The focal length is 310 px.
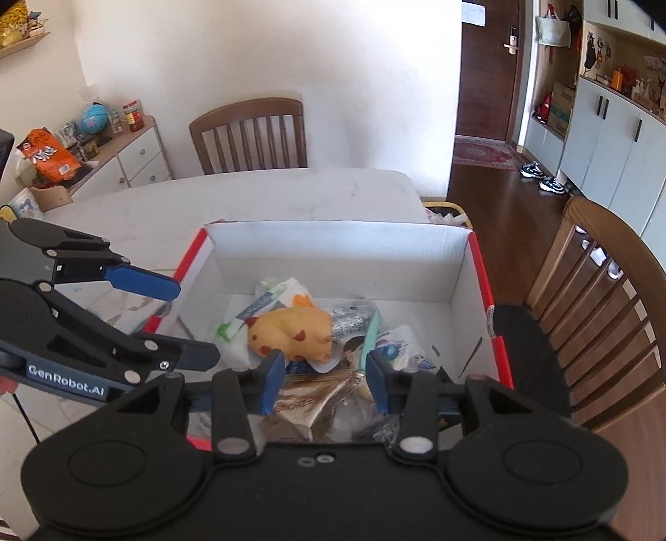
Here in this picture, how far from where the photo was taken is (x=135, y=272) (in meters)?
0.180

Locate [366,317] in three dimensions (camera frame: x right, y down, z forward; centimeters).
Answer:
(4.1, 3.3, 31.6)

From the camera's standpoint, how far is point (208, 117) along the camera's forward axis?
0.993 meters

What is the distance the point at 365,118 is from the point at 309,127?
22.8 centimetres

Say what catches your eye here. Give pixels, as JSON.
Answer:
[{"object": "chair", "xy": [604, 266]}]

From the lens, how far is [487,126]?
2.369m

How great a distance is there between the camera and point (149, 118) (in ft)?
3.516

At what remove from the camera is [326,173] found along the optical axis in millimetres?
582

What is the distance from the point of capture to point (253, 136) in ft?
3.700

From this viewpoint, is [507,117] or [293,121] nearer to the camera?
[293,121]

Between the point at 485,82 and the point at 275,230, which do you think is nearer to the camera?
the point at 275,230

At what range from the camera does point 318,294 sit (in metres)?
0.361

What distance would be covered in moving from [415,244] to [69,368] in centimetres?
28.7

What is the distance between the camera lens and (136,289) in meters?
0.186

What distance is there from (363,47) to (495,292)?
3.915 ft

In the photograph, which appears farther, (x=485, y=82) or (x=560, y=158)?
(x=485, y=82)

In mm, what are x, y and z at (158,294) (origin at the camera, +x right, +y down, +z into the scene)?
(-122, 7, 203)

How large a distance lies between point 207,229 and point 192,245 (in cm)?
2.8
